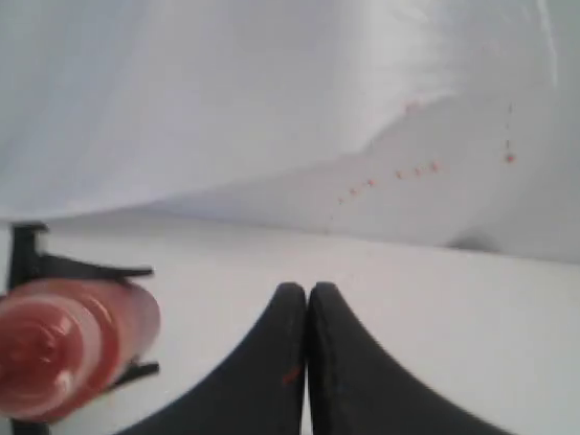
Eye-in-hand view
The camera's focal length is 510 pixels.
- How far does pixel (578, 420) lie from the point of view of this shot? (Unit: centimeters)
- roughly 42.0cm
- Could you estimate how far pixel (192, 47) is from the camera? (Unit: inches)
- roughly 22.2in
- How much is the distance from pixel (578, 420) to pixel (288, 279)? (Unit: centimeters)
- roughly 33.3cm
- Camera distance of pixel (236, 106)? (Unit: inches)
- roughly 22.6in
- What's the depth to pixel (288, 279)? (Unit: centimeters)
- roughly 64.0cm
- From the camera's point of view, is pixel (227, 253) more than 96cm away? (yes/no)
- no
